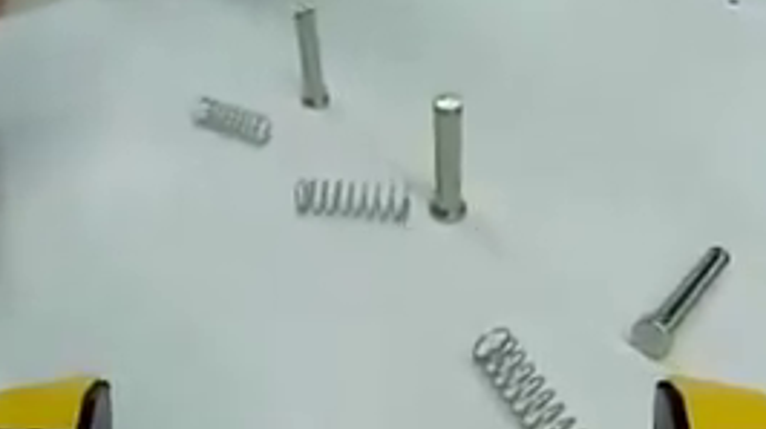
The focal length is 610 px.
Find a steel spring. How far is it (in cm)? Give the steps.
Location: (321, 194)
Edge pixels: (294, 194), (409, 204)
Size in the image = √((409 - 294)² + (204 - 194)²) = 115 px
Physical size ≈ 5.4 cm
Distance = focal length · physical size / size in the image = 610 · 5.4 / 115 = 28.6 cm
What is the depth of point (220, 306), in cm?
23.3
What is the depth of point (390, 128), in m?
0.331
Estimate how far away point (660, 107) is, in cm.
32.4
